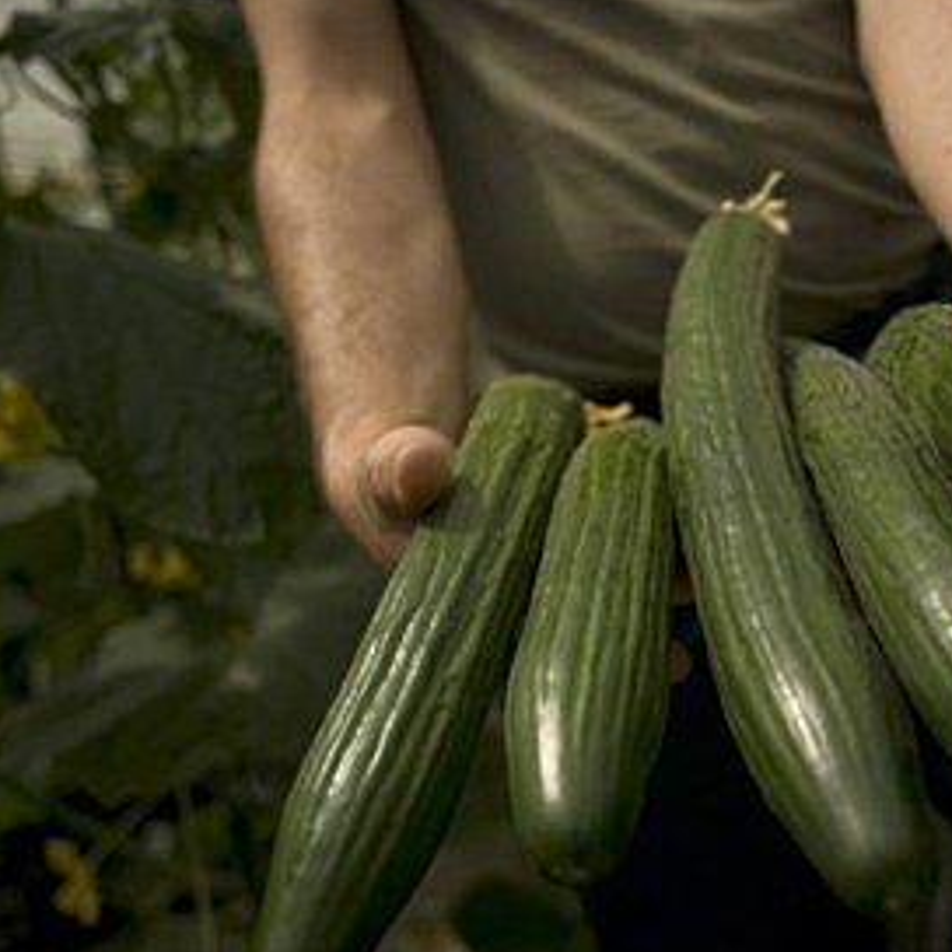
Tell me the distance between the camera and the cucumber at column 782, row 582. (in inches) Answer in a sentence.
In camera coordinates, the cucumber at column 782, row 582 has a depth of 29.6 inches.
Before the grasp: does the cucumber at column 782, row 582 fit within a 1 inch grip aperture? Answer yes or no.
no
